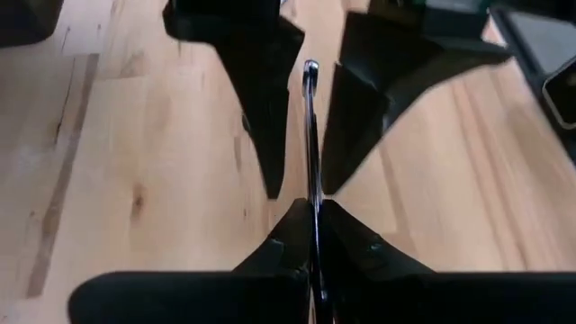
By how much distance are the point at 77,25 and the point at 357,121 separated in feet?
0.966

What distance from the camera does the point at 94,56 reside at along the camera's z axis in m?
0.250

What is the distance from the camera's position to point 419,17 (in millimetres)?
81

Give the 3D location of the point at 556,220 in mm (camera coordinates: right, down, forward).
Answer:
(174, 37, 189)

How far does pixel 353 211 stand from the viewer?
19.1 centimetres

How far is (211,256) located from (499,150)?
0.214 metres

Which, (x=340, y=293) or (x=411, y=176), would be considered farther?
(x=411, y=176)

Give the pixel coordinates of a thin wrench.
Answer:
(311, 135)

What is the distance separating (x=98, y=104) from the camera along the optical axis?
22.7 cm

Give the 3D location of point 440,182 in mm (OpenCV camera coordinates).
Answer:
(104, 12, 200)

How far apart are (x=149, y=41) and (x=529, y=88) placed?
0.324 metres

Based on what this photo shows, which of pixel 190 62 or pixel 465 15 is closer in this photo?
pixel 465 15

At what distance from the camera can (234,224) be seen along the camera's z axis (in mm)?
187

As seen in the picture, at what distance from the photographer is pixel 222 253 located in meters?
0.179

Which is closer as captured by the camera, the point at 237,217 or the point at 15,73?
the point at 237,217

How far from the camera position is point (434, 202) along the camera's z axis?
7.63 inches

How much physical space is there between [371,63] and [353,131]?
0.081 feet

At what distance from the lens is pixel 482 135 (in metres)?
0.217
